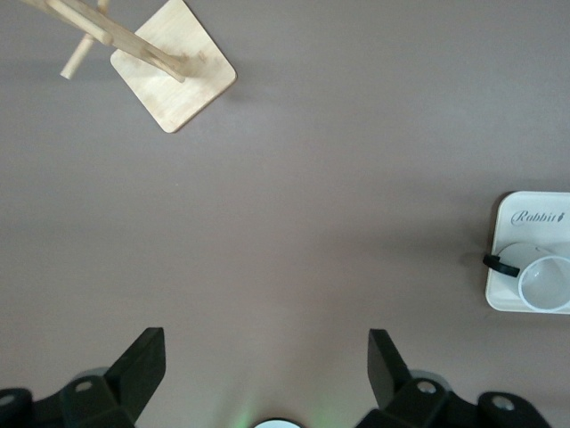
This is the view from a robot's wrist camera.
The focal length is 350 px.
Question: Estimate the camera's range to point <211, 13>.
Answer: 56.5 centimeters

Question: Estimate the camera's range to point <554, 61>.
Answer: 54.8 centimeters

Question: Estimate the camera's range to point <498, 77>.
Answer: 55.7 centimeters

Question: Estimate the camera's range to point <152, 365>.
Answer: 13.8 centimeters

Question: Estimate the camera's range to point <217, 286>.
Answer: 66.6 centimeters

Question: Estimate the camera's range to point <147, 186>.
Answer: 63.4 centimeters

